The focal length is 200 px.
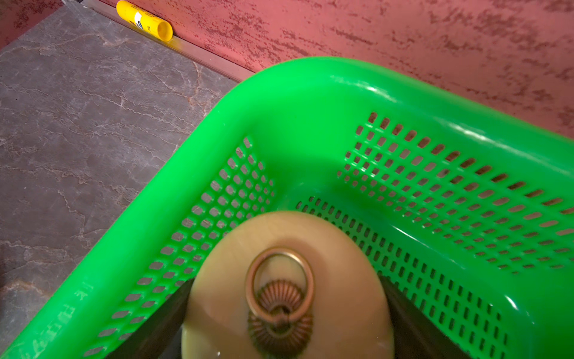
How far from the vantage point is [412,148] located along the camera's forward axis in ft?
0.391

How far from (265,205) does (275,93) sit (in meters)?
0.090

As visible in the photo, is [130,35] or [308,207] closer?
[308,207]

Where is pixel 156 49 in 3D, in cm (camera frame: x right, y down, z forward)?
(-18.0, -16.8, 28.5)

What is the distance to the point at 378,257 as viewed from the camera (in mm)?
162

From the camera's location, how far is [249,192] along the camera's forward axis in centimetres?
15.1

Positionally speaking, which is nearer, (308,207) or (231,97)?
(231,97)

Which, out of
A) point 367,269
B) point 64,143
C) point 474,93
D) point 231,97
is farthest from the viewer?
point 64,143

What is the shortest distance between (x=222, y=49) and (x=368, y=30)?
0.199m

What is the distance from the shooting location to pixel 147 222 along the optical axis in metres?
0.096

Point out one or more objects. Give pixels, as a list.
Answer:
- canister [279, 231]

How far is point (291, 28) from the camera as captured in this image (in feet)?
0.638

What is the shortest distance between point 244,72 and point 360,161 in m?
0.206

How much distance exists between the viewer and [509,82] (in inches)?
5.38

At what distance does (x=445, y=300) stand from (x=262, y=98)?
0.623ft

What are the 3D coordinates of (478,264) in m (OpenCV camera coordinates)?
(0.144, 0.060, 0.148)

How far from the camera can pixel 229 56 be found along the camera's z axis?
0.278 m

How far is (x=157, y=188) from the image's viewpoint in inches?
3.93
